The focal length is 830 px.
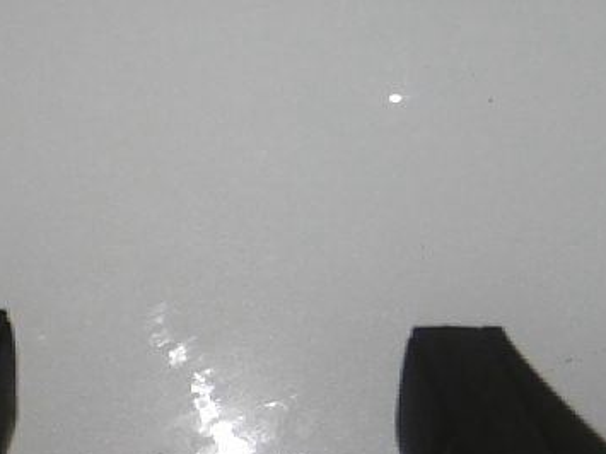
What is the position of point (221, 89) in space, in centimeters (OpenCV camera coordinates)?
(-5.7, -9.6, 57.7)

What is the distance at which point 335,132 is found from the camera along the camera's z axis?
1.789 ft

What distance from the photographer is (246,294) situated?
1.475ft

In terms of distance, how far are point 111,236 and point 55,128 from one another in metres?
0.112

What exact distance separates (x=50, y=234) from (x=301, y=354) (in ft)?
0.544

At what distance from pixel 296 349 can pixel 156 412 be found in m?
0.076

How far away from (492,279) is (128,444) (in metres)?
0.208

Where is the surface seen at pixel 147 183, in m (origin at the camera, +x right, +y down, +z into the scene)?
(-0.095, -0.027, 0.508)

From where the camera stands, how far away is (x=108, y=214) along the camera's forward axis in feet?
1.605

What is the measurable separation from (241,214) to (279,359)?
0.104m

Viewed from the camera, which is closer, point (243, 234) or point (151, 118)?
point (243, 234)

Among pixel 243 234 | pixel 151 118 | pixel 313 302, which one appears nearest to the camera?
pixel 313 302

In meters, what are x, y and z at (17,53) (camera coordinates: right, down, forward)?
(-0.213, -0.130, 0.605)

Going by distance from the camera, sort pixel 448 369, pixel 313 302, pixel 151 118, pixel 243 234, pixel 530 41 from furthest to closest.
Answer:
pixel 530 41 → pixel 151 118 → pixel 243 234 → pixel 313 302 → pixel 448 369

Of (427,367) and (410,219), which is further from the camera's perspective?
(410,219)

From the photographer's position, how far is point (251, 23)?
2.086 ft

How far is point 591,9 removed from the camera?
2.118ft

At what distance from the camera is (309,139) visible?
0.540m

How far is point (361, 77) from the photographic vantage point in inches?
23.10

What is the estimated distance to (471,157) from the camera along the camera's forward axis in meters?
0.528

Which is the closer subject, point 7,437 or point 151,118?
point 7,437

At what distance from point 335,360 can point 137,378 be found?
98 millimetres

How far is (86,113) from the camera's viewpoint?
55.6 cm
